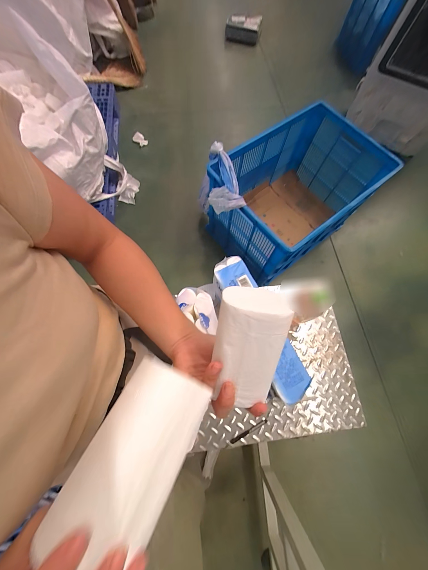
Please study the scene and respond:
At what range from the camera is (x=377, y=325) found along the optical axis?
4.353ft

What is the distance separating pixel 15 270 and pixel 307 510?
1426mm

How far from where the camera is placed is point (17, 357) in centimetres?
16.0

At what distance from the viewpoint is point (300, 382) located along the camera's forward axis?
2.056 feet

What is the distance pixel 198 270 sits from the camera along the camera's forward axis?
1.424 metres

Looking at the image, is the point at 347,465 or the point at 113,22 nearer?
the point at 347,465

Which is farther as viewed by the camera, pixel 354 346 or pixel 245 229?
pixel 354 346

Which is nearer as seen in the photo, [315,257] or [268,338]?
[268,338]

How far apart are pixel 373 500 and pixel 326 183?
1.652m

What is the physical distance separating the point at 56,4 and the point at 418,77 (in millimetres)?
2417

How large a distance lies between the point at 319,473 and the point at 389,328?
0.865m

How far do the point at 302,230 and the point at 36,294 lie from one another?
149.4 cm

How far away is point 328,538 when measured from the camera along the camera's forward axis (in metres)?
0.942

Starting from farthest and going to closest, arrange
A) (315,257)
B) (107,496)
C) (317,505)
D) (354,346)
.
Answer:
1. (315,257)
2. (354,346)
3. (317,505)
4. (107,496)

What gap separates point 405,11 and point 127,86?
6.225 ft

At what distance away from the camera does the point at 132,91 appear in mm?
1857

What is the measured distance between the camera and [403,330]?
4.322 ft

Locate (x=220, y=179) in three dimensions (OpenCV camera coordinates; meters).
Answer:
(0.028, -0.474, 1.007)

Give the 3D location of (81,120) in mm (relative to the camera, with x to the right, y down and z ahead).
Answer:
(-635, -790, 1076)

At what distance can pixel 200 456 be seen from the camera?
1.019 m

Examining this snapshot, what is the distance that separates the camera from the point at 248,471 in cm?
104.4

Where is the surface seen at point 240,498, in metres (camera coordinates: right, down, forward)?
(0.116, 0.940, 0.987)

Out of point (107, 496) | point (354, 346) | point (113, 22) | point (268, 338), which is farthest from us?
point (113, 22)
